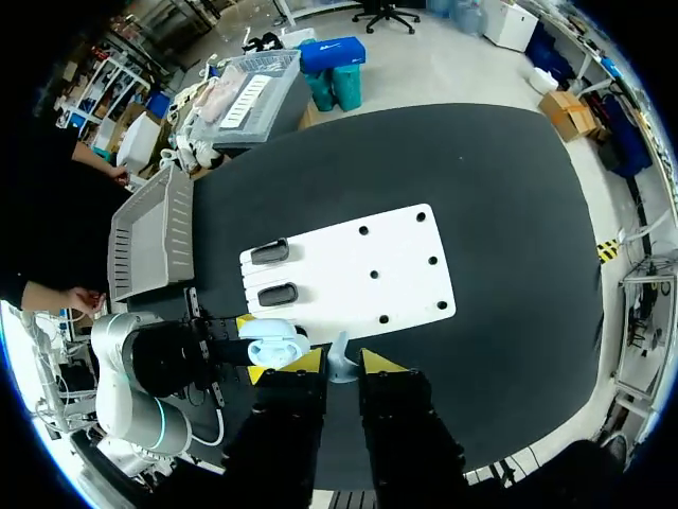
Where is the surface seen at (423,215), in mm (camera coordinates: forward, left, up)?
(279, -106, 67)

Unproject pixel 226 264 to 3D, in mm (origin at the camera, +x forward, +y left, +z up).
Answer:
(348, 203, 3)

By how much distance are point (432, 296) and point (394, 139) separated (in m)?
0.246

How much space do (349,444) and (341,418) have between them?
63 millimetres

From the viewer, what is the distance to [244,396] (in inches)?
12.92

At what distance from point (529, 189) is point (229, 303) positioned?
547mm

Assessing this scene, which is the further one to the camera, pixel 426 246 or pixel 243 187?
pixel 243 187

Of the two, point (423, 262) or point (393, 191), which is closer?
point (423, 262)

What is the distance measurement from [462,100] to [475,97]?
0.430ft

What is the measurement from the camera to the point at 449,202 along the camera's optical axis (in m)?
0.288

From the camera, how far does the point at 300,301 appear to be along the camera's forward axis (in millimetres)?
310

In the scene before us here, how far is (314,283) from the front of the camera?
1.010ft

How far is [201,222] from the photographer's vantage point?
0.368 metres

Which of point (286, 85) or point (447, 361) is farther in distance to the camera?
point (286, 85)

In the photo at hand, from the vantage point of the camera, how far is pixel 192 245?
0.369m

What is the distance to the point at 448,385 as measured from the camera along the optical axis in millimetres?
271

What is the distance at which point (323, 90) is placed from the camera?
988 millimetres

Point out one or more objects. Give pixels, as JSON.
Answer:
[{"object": "earbud", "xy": [339, 357]}]
